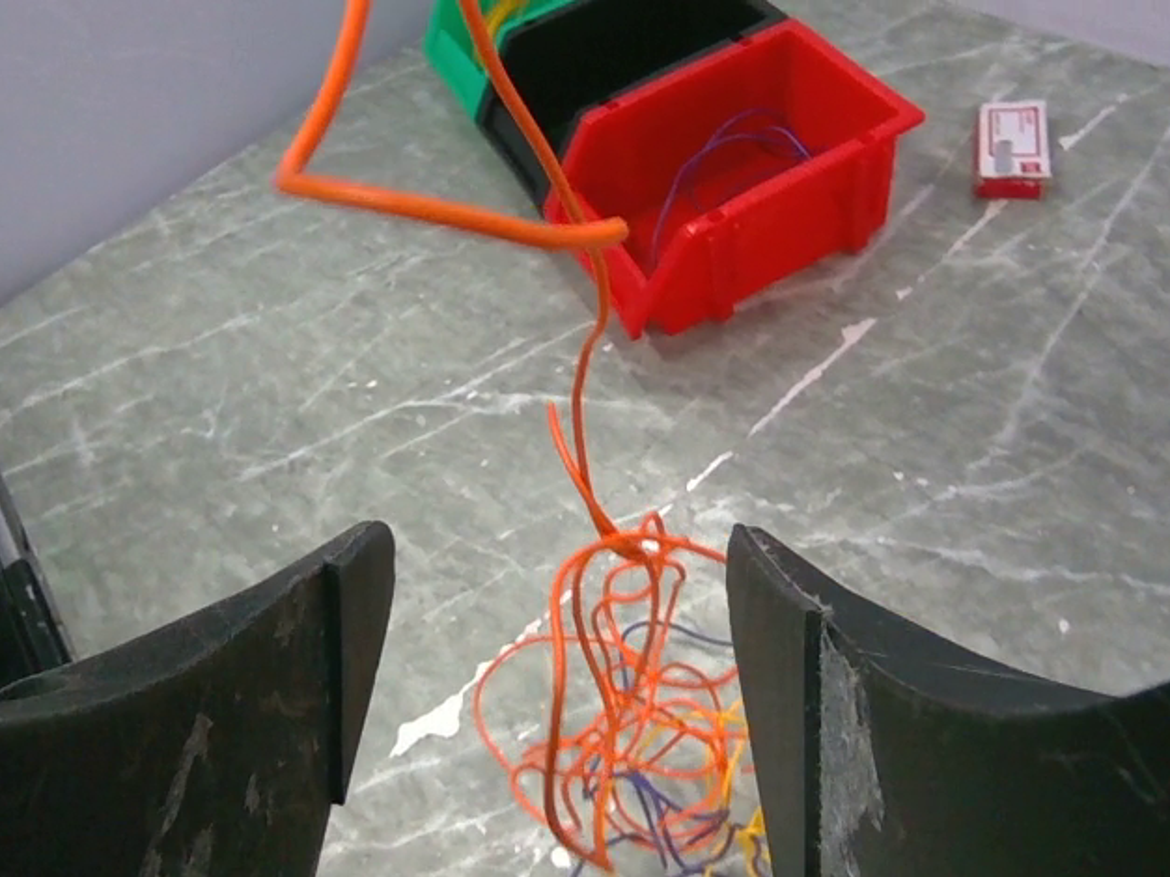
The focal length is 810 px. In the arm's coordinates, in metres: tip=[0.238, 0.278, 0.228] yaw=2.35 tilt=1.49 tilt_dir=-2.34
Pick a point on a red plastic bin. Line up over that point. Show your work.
Red plastic bin: at (808, 213)
Spot straight below the gripper: (681, 804)
Offset right in the image ≈ 0.090 m
Offset up in the image ≈ 0.276 m
Image right, in the arm's axes = (cos(yaw), sin(yaw)) = (cos(2.35), sin(2.35)) = (-0.703, 0.711)
Image up, in the arm's axes = (-sin(yaw), cos(yaw)) = (-0.711, -0.703)
Move = offset right * image right + offset up * image up = 0.090 * (-0.703, 0.711) + 0.276 * (-0.711, -0.703) = (-0.260, -0.130) m
New position = tip + move = (0.238, 0.278) + (-0.260, -0.130) = (-0.022, 0.148) m
Distance to move = sqrt((-0.260)^2 + (-0.130)^2) = 0.291 m
Lined up before the move (within 0.02 m)? 0.291 >= 0.02, so no
